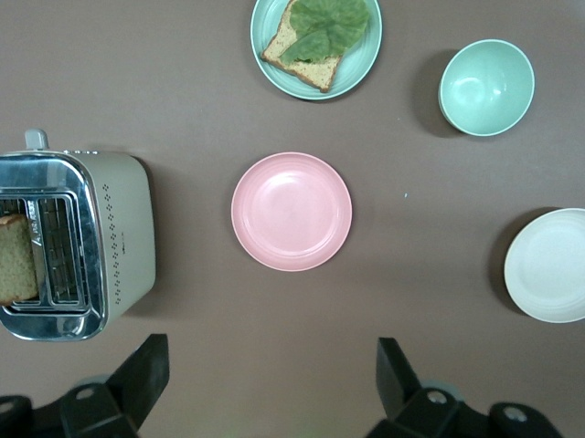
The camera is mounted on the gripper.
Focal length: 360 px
**The surface at 333,324 to the surface at 412,72, how far? (Unit: millimetres) Reply in plain English.**
roughly 444 millimetres

**Please tell me the depth of the pink plate as seen from the camera. (Unit: millimetres) Reply in plain English.**
It's about 602 millimetres away.

